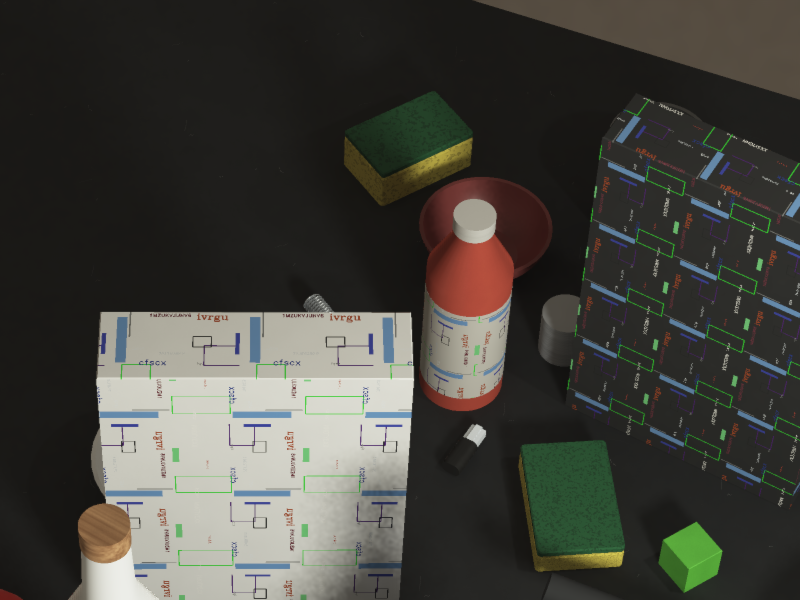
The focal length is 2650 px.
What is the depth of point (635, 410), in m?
1.93
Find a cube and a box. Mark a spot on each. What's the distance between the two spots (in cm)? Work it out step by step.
Cube: at (690, 557), depth ~ 184.7 cm
Box: at (259, 450), depth ~ 166.9 cm
Difference in the image plane ~ 30.3 cm
Depth difference = 184.7 - 166.9 = 17.8 cm
Straight-line distance = sqrt(difference in the image plane**2 + depth difference**2) = sqrt(30.3**2 + 17.8**2) = 35.1 cm
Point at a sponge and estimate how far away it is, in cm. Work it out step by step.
Pixel: (408, 148)
Opposite edges: (352, 173), (463, 121)
Span in the image = sqrt((463 - 352)**2 + (173 - 121)**2) = 123 px
True span ~ 9.7 cm
Distance = focal length * true span / span in the image = 2650 * 9.7 / 123 = 209.0 cm
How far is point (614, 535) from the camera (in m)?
1.86
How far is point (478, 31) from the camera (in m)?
2.22
